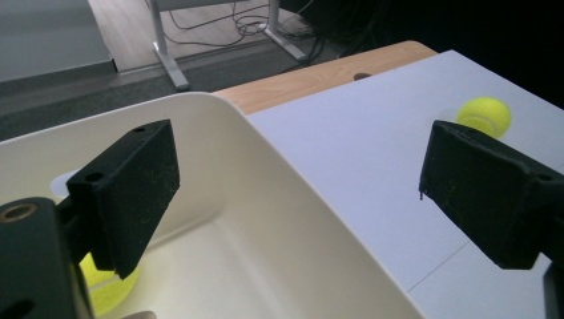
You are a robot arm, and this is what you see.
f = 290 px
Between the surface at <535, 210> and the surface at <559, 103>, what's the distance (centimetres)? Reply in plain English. The distance separating the surface at <535, 210> and the surface at <559, 103> is roughly 133.2 centimetres.
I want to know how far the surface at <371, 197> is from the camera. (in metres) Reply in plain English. The depth of the surface at <371, 197> is 0.343 metres.
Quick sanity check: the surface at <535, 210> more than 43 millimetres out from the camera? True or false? true
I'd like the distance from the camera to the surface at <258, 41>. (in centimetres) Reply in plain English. From where the picture was taken, the surface at <258, 41> is about 205.5 centimetres away.
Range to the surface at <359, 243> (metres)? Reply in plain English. Measured from the camera, the surface at <359, 243> is 0.144 metres away.
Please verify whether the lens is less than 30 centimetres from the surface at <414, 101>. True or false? false
